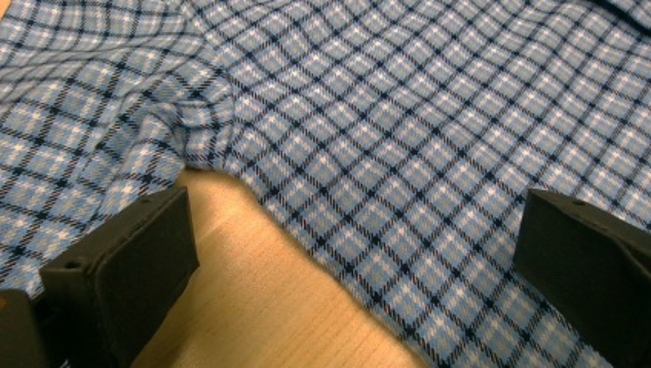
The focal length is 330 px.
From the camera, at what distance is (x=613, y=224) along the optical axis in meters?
0.064

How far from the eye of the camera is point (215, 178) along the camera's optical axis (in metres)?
0.107

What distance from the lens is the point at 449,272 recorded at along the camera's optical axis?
9.0 cm

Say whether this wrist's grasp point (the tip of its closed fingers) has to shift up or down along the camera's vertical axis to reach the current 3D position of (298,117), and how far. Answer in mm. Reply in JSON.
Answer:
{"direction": "up", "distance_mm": 28}

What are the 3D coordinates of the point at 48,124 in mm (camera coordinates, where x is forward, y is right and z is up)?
(103, -86, 18)

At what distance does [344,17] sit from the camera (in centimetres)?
13.0

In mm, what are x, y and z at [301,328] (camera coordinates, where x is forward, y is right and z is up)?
(88, -6, -39)

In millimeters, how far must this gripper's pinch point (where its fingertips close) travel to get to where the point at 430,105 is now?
43

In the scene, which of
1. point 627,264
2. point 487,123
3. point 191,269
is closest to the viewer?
point 627,264

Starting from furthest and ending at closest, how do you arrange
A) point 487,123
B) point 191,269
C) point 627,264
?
1. point 487,123
2. point 191,269
3. point 627,264

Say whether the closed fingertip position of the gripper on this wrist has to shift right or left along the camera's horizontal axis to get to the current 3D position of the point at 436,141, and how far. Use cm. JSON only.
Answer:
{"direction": "right", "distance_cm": 2.6}

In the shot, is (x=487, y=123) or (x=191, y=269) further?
(x=487, y=123)

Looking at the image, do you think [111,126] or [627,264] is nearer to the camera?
[627,264]

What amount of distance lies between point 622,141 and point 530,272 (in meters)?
0.066

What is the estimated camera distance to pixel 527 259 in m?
0.081

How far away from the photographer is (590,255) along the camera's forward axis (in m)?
0.064

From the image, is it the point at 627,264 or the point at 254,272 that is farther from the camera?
the point at 254,272

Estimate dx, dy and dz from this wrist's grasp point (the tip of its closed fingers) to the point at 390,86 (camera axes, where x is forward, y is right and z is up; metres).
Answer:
(0.006, 0.013, 0.041)

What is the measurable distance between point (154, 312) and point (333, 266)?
45 millimetres

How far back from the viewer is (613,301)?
60mm

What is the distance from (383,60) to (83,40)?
11.6 centimetres

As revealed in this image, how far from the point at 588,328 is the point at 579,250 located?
0.016 meters

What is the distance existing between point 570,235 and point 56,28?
7.28 inches

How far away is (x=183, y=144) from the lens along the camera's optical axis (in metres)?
0.102

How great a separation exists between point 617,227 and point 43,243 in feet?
0.456

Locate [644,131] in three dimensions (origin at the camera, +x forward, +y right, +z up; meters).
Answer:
(0.112, 0.108, 0.018)

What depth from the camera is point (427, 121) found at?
4.42 inches
